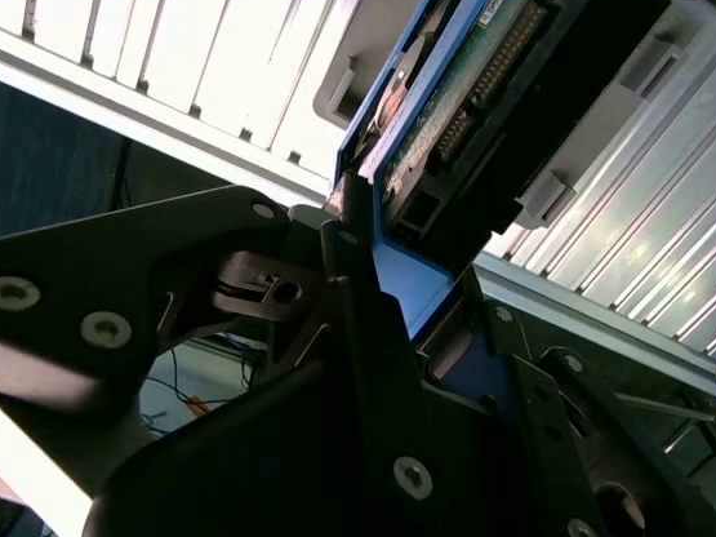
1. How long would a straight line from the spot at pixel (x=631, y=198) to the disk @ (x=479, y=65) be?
352 millimeters
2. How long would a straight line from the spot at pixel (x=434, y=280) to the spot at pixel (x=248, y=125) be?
292 millimeters
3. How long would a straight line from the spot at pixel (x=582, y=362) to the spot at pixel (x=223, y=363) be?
1335 millimeters
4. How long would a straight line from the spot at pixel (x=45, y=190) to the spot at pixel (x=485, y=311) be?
1472 millimeters
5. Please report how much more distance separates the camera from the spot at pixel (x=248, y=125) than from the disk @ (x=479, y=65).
267 millimeters
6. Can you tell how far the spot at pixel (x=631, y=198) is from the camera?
409 millimeters
